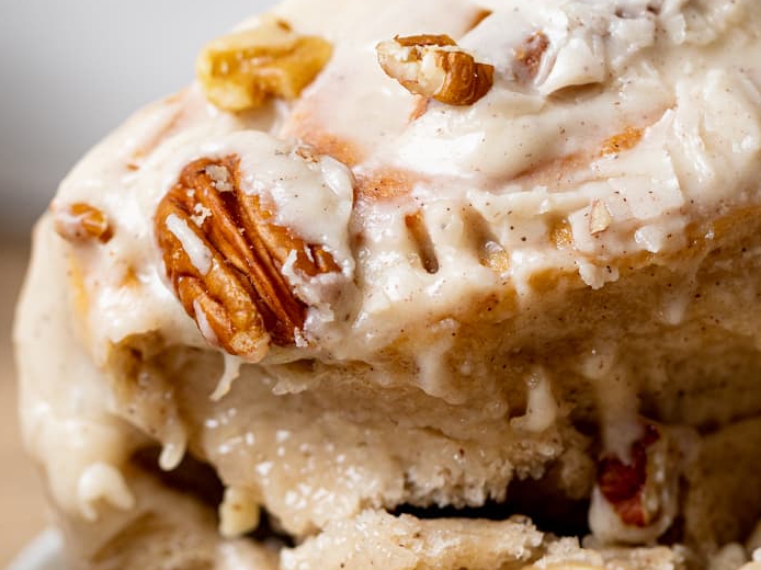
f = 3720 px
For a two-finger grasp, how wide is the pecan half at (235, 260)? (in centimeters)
1.4 cm
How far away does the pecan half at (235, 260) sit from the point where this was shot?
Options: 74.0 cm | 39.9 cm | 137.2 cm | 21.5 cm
39.9 cm
